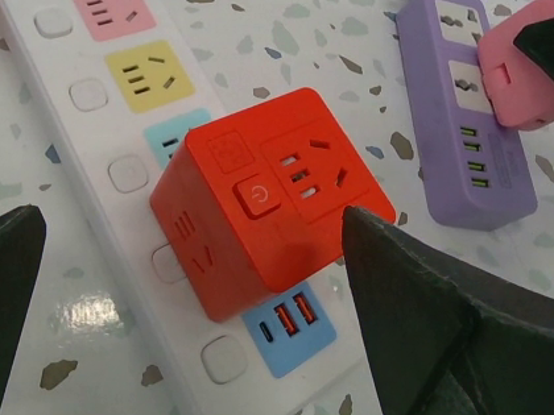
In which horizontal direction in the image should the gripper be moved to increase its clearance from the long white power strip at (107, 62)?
right
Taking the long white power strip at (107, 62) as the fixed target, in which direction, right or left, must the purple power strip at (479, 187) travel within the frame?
left
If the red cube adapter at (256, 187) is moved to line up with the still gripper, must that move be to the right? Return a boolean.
false
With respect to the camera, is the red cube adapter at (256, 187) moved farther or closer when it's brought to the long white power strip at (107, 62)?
farther
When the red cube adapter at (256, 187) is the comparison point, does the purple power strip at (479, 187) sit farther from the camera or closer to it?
farther
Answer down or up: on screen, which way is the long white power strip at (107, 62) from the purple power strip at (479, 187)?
up
